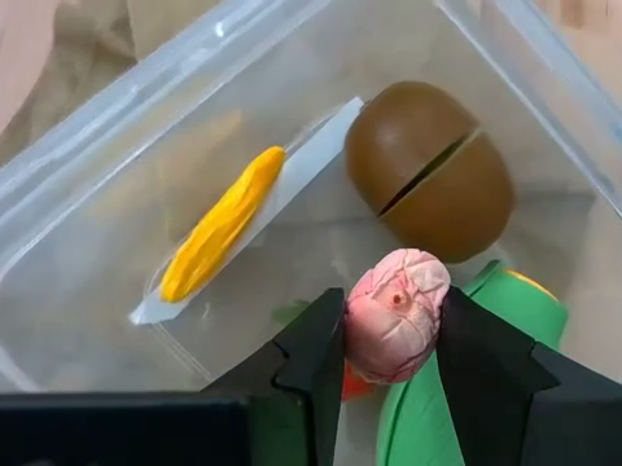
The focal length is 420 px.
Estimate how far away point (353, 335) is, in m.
0.097
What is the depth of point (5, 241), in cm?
8.8
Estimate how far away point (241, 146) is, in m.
0.162
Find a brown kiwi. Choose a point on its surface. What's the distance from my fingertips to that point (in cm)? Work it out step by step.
Where the fingertips would meet: at (396, 309), depth ≈ 11.0 cm
Brown kiwi: at (425, 166), depth ≈ 13.6 cm
Forward = object depth - fingertip depth = 13.6 - 11.0 = 2.6 cm
Right of the fingertips ≈ 1.2 cm
Down from the fingertips ≈ -4.2 cm
Distance = √(forward² + right² + down²) = √(2.6² + 1.2² + (-4.2)²) = 5.1 cm
